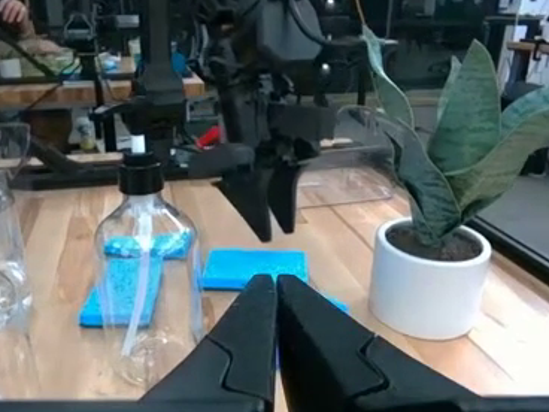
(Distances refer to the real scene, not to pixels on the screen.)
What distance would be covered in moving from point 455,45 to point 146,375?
16.440 ft

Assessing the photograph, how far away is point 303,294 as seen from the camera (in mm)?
93

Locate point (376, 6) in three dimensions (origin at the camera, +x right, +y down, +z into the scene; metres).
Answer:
(0.939, -1.847, 4.630)

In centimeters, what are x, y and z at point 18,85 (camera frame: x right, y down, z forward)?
(-85.4, -40.1, 156.8)

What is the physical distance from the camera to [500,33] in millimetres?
3767

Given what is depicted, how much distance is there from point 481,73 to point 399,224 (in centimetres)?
14.2

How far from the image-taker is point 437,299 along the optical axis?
395 mm

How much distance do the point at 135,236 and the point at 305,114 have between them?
0.677ft

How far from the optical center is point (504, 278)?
50.6cm

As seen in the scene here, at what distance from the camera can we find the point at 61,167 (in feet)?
2.359

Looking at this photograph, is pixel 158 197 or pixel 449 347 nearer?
pixel 158 197

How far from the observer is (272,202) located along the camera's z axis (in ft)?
1.698

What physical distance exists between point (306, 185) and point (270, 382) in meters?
0.680

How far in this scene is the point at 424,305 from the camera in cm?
39.9

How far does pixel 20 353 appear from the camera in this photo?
0.266 meters

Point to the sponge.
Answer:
[257, 267]

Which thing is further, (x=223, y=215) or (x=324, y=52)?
(x=223, y=215)
